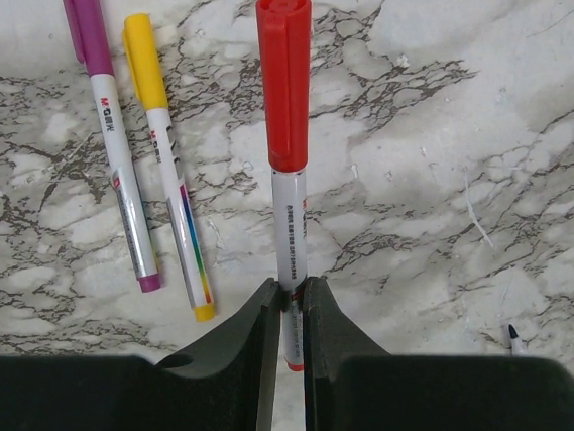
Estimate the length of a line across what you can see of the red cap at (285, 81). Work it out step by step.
Physical size ≈ 1.0 cm
Edges: (263, 81), (308, 81)
Apparent size = 308 - 263 = 45 px
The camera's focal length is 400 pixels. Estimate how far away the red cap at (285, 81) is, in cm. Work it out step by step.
Depth = focal length × physical size / apparent size = 400 × 1.0 / 45 = 8.9 cm
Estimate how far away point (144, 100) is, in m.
0.177
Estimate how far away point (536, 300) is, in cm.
20.6
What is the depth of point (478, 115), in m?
0.199
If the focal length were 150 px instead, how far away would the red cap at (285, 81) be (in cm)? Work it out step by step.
Depth = focal length × physical size / apparent size = 150 × 1.0 / 45 = 3.3 cm
